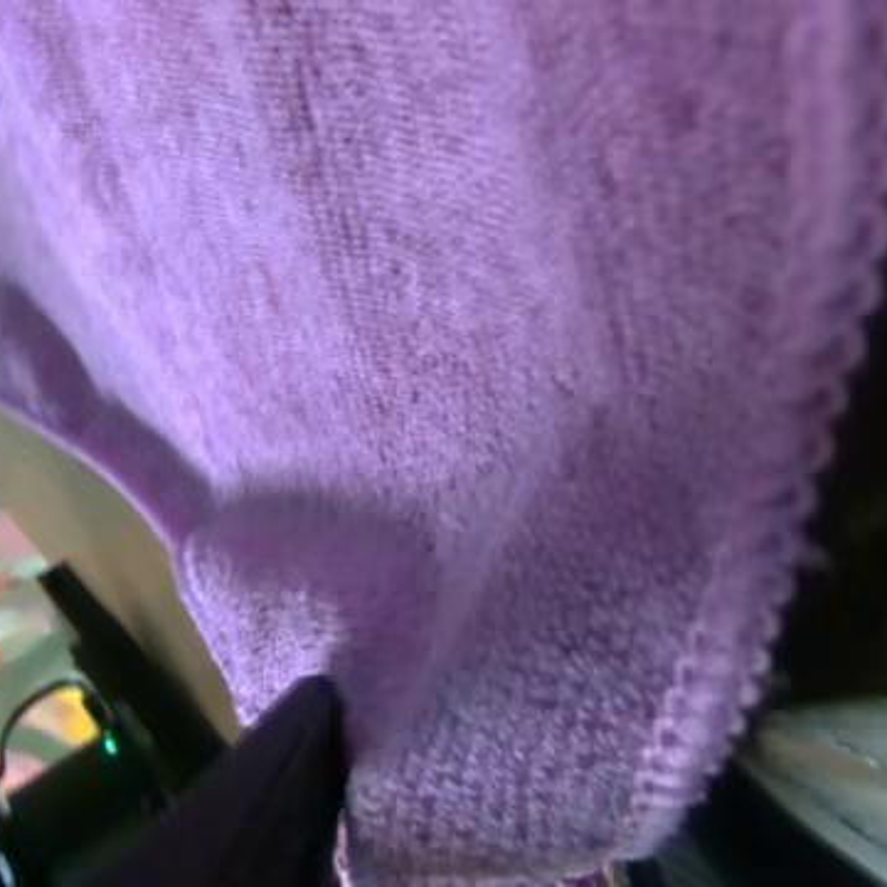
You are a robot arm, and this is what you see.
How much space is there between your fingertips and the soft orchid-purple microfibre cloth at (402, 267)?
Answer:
54 mm
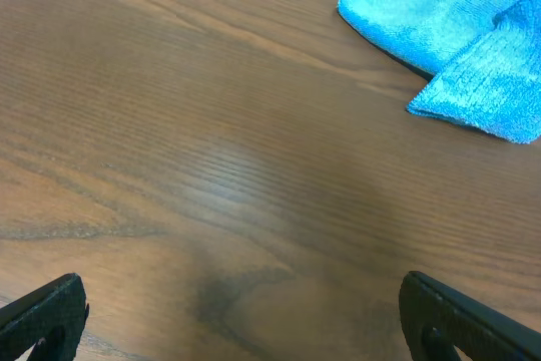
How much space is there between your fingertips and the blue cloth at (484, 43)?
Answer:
328 mm
